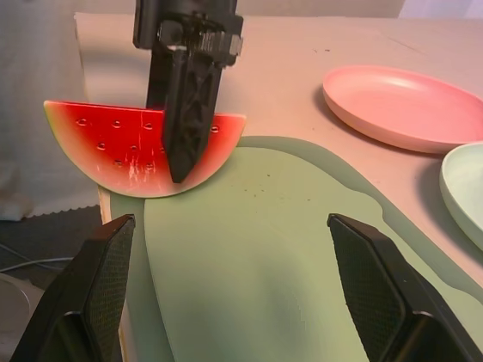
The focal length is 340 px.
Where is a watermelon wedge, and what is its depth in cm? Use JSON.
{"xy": [113, 142], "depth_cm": 24.5}
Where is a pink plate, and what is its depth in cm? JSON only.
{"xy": [411, 111], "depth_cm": 39.3}
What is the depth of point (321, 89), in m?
0.446
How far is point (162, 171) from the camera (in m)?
0.256
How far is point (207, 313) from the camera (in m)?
0.199
